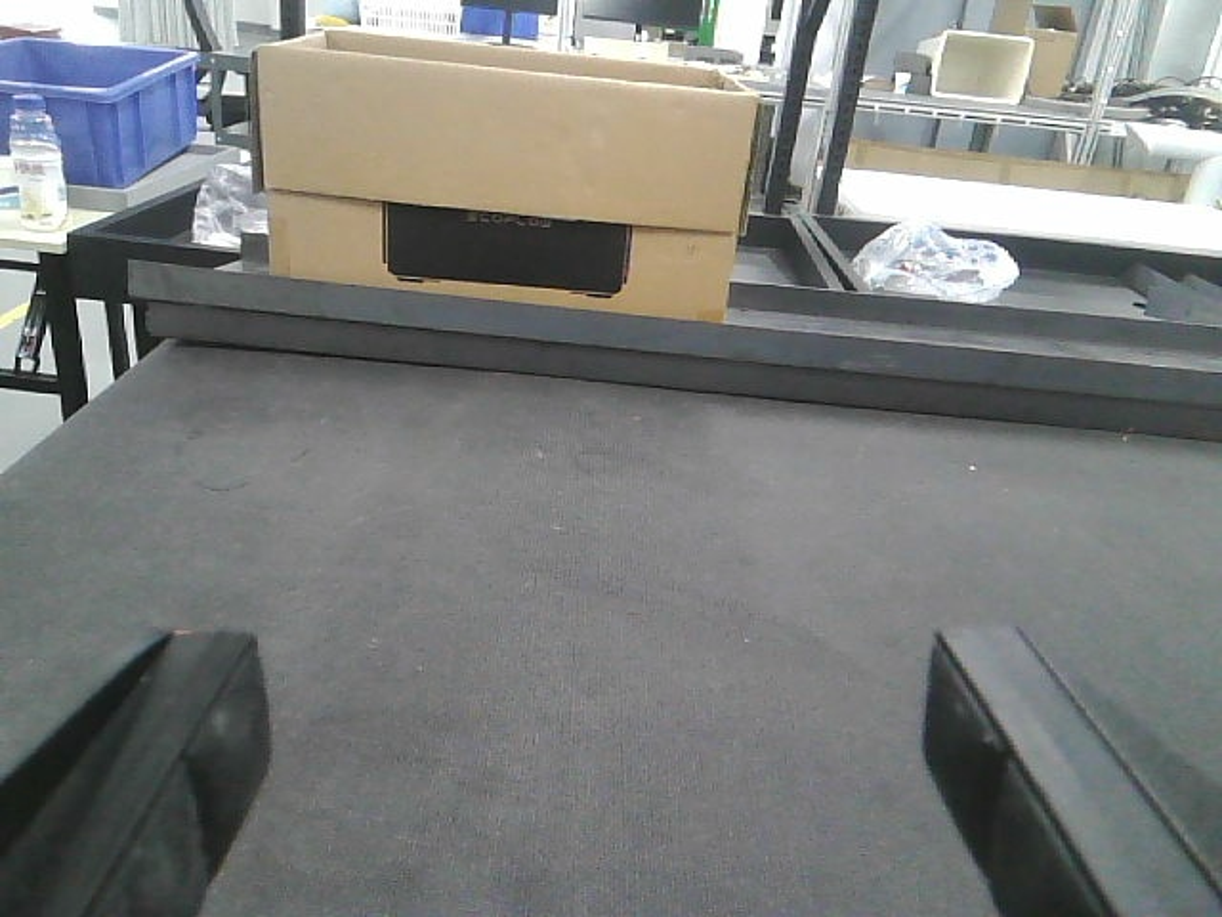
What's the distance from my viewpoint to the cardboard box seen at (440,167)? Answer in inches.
approx. 33.8in
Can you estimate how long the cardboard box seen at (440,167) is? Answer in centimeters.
approx. 43.9cm
